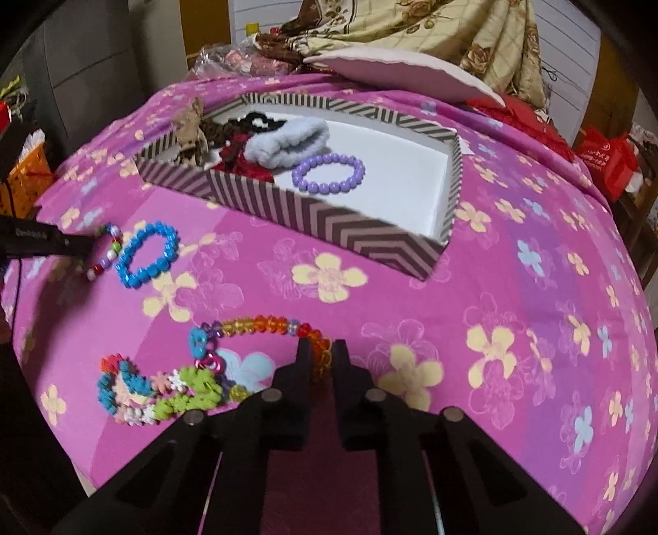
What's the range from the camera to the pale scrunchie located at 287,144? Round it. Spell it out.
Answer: twenty-one centimetres
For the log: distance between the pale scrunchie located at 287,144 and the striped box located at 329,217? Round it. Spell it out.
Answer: eleven centimetres
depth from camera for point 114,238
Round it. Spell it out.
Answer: eighteen centimetres
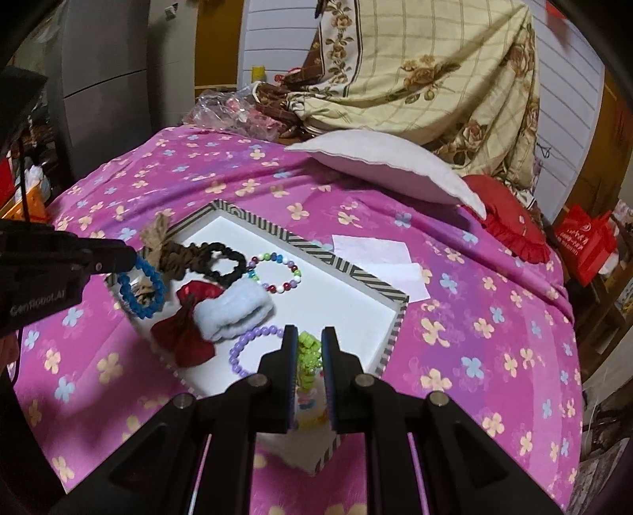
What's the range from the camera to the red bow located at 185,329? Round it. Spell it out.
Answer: twenty-four centimetres
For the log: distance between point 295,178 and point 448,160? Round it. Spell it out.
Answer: sixty-five centimetres
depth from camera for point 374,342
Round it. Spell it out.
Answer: twenty-seven centimetres
